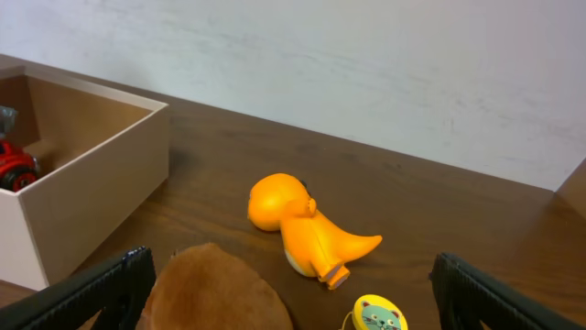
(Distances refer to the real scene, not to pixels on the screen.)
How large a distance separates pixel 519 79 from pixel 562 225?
26.9 centimetres

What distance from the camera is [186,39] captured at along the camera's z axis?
22.05 inches

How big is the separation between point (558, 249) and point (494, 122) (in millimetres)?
252

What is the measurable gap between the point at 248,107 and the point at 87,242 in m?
0.409

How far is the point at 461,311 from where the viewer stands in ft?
0.269

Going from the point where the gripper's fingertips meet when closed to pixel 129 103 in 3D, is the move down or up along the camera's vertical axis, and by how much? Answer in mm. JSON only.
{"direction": "up", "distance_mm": 105}

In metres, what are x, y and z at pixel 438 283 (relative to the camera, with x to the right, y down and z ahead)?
(0.046, 0.037, 0.092)

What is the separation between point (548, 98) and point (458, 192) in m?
0.253

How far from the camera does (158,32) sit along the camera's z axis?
55.8 cm

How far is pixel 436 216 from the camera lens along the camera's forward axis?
44.7 cm

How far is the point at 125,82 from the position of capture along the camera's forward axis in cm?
61.6

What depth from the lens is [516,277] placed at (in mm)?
371

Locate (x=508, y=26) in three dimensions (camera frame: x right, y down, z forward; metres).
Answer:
(0.372, -0.234, 0.501)

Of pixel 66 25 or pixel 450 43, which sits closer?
pixel 450 43

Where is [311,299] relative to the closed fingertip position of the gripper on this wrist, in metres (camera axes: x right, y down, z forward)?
(0.021, 0.094, 0.186)

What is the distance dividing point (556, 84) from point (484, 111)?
12.1 cm

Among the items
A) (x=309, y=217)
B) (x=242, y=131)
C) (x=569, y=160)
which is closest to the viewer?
(x=309, y=217)

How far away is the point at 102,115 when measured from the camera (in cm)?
35.3

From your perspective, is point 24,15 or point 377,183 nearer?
point 377,183

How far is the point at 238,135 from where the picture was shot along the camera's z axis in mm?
536

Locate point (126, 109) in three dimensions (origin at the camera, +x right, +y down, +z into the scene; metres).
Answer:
(-0.191, -0.063, 0.344)

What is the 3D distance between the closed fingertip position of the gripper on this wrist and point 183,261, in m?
0.144

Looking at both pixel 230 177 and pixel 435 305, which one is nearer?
pixel 435 305

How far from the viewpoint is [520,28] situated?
50.1cm

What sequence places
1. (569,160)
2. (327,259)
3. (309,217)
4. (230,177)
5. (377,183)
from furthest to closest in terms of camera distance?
(569,160), (377,183), (230,177), (309,217), (327,259)

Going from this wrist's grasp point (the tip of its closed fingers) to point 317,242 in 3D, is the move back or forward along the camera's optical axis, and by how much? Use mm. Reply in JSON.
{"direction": "forward", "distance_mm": 172}

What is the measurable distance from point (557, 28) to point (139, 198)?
0.693 metres
